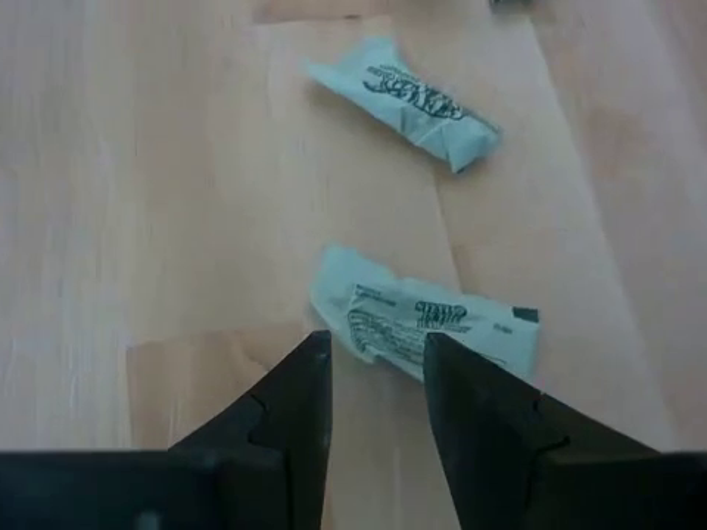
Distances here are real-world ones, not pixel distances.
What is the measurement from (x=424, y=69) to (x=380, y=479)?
4.61 inches

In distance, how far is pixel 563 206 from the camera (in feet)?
0.46

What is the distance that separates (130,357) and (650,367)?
5.30 inches

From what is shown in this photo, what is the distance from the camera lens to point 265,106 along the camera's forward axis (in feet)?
0.45

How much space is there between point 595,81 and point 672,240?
0.180 feet

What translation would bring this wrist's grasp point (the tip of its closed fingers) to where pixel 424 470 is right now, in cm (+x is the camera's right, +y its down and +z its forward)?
(1.1, 2.9, 0.5)

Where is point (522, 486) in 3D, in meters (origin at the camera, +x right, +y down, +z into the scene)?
(0.022, 0.029, 0.062)

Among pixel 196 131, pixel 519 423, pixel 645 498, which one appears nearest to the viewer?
pixel 645 498

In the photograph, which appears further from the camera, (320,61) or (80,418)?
(320,61)

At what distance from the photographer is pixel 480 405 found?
7.4 cm

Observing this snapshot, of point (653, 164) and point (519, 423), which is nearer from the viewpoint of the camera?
point (519, 423)

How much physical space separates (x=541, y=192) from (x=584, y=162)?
1.8cm

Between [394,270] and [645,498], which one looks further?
[394,270]

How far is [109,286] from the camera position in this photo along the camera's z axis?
0.12 m

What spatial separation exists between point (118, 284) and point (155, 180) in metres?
0.03

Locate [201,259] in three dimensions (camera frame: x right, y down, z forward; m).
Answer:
(-0.040, -0.001, 0.123)

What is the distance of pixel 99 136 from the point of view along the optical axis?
0.13 metres

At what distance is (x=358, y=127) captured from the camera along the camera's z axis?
0.456 feet

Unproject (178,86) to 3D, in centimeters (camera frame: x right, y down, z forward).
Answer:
(-5.0, -5.2, 13.6)

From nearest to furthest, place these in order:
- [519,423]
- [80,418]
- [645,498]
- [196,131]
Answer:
[645,498] → [519,423] → [80,418] → [196,131]

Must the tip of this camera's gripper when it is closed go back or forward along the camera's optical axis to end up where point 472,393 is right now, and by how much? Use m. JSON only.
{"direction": "back", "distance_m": 0.032}

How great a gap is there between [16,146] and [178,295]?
0.06 m

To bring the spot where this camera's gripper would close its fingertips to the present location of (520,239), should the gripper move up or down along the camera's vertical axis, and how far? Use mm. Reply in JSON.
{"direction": "up", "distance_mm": 27}

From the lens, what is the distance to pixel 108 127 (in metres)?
0.13

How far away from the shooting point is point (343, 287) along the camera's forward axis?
4.82 inches

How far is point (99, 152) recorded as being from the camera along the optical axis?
0.418 feet

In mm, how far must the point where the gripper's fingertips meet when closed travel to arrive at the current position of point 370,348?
8
